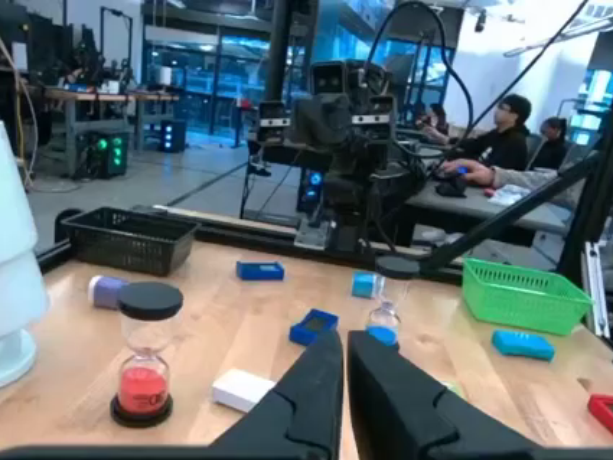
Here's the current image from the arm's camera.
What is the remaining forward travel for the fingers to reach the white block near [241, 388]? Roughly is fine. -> about 9 inches
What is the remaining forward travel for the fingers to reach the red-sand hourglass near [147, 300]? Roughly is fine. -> about 8 inches
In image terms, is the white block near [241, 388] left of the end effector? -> yes
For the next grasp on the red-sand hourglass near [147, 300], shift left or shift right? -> left
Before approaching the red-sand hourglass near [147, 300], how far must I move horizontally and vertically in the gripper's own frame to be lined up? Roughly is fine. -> left 4 inches; down 3 inches
